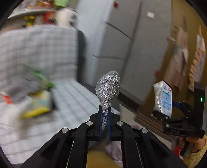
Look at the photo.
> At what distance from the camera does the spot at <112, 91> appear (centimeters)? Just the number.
14.2
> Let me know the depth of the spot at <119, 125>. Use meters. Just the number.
0.073
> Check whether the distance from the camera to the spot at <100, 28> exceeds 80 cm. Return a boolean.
false
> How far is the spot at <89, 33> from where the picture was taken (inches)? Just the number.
20.2
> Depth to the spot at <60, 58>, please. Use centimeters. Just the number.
36.1
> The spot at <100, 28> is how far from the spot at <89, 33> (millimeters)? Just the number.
114
